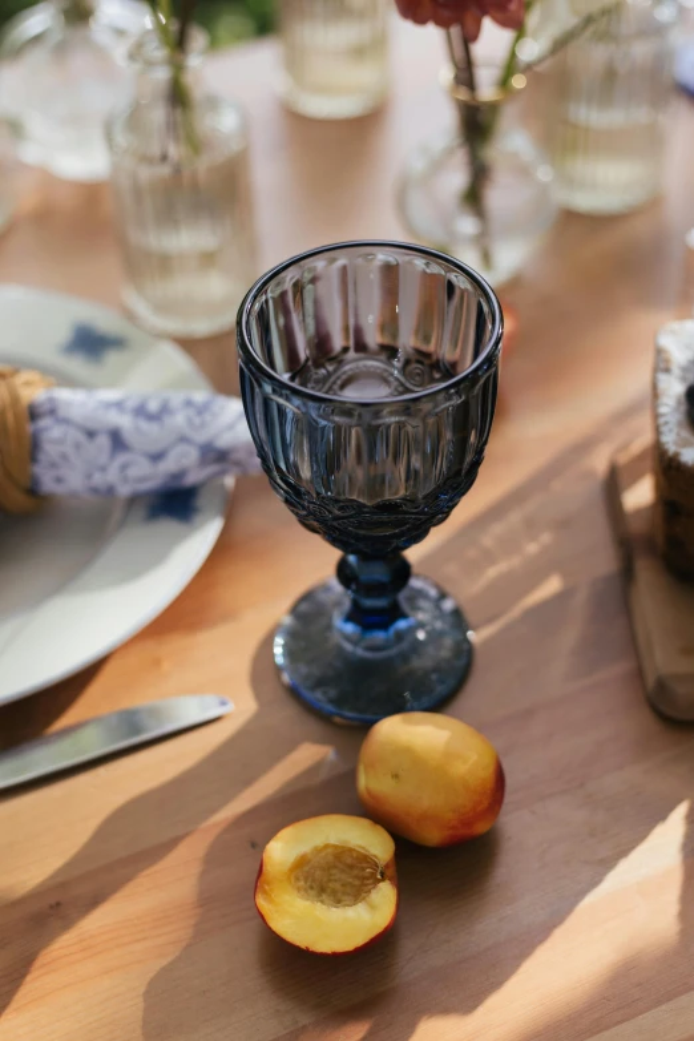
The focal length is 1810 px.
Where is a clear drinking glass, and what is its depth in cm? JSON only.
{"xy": [372, 458], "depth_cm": 57.6}
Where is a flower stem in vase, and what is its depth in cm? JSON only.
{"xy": [471, 134], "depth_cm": 78.3}
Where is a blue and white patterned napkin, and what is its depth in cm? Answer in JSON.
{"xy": [136, 440], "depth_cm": 70.3}
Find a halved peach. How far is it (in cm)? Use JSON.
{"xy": [329, 883], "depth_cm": 58.1}
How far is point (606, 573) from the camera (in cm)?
69.3
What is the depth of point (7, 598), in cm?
68.4
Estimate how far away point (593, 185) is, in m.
0.890
